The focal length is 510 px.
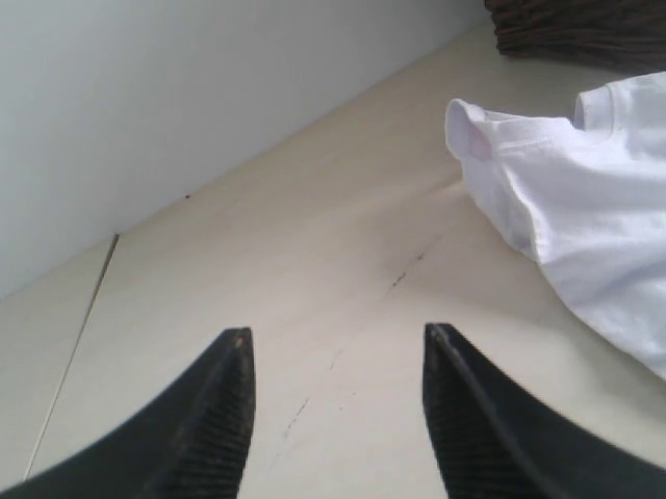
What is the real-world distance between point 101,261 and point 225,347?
0.663 metres

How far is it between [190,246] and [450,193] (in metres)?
0.319

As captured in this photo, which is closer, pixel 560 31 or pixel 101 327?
pixel 560 31

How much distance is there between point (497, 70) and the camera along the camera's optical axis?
0.536 meters

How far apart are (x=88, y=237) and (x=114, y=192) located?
3.43 inches

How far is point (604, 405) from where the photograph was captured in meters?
0.251

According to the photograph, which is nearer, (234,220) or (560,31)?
(560,31)

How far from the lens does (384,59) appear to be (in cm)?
64.7

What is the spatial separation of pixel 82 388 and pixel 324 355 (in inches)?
10.77

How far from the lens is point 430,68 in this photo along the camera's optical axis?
62.5cm

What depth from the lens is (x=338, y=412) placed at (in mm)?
326

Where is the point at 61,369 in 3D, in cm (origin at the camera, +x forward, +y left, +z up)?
(54.2, 28.2, -14.9)

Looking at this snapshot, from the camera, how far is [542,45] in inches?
19.14

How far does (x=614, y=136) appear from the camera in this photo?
1.022ft

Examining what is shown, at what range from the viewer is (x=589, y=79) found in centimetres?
44.4

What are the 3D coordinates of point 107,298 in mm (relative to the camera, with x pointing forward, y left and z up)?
(610, 264, -85)

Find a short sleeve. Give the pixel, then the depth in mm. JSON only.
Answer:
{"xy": [500, 156], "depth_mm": 317}

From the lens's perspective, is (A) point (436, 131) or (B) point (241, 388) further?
(A) point (436, 131)
